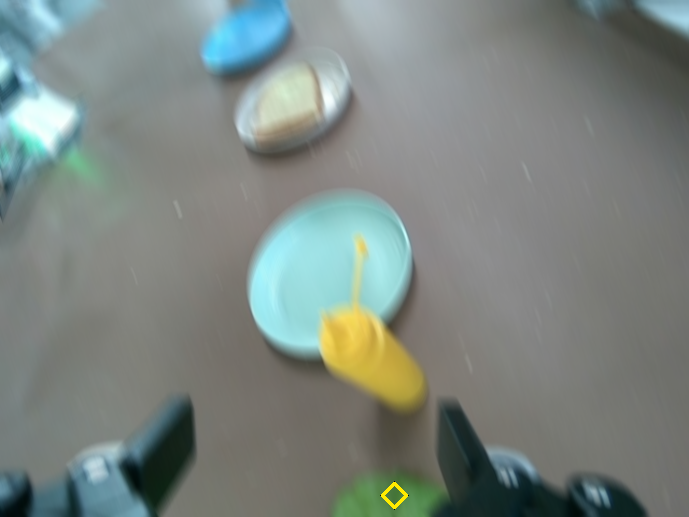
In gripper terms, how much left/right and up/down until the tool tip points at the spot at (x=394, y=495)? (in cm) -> To point right at the spot at (x=394, y=495), I need to shift 5.2 centimetres to the right and 16.0 centimetres down.
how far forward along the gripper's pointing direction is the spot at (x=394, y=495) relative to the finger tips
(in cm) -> Only counting the approach direction, the spot at (x=394, y=495) is forward of the fingertip plane by 16.9 centimetres.
